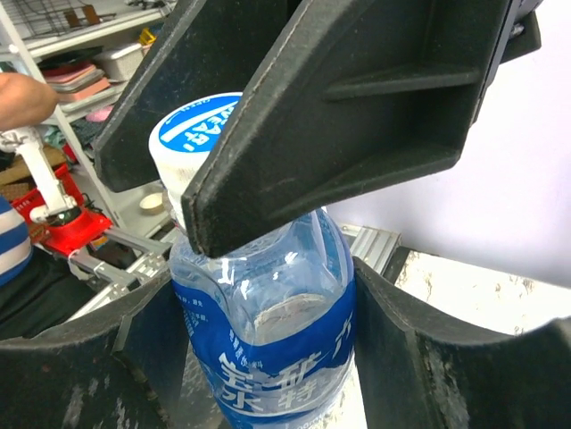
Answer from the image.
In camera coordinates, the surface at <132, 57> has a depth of 77 inches.
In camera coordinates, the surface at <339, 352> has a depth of 4 inches.
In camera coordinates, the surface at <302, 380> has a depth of 4 inches.
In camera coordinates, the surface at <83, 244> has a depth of 37 inches.
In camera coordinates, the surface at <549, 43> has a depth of 19 inches.
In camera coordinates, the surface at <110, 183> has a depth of 3 inches.
